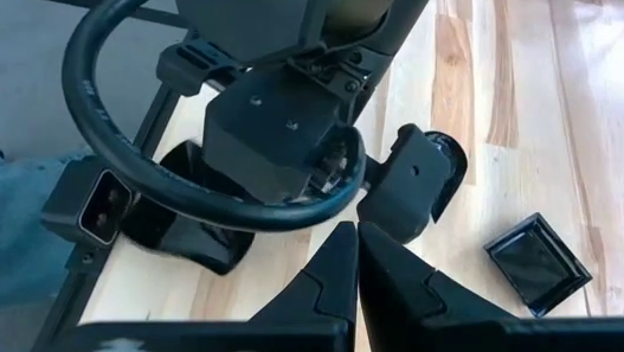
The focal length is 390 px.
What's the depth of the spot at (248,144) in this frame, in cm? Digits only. 15.4
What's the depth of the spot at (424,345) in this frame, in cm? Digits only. 5.6
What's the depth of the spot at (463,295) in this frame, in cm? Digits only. 6.4
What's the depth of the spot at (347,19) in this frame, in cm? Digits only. 14.2
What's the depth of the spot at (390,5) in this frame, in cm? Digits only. 17.1
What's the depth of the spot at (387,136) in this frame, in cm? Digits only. 34.8
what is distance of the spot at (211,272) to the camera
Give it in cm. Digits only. 28.1
